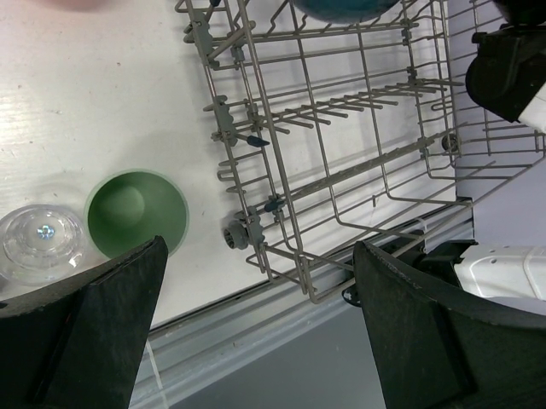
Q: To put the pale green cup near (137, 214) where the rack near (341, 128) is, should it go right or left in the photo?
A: right
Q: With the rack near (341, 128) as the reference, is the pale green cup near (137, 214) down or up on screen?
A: down
